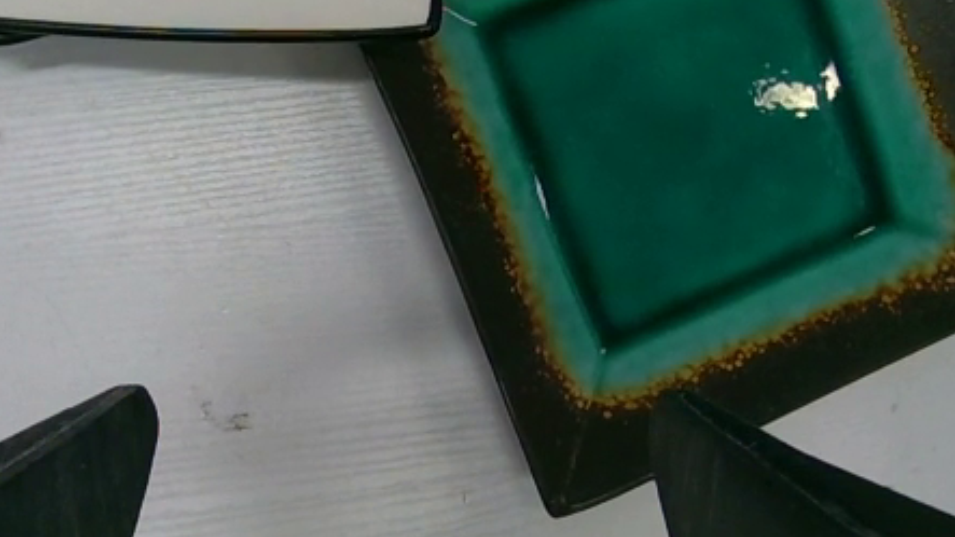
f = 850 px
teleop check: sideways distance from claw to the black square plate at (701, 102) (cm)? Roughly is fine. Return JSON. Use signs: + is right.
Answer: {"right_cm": 10}
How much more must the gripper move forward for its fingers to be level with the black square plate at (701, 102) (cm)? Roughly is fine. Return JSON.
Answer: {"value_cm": 16}
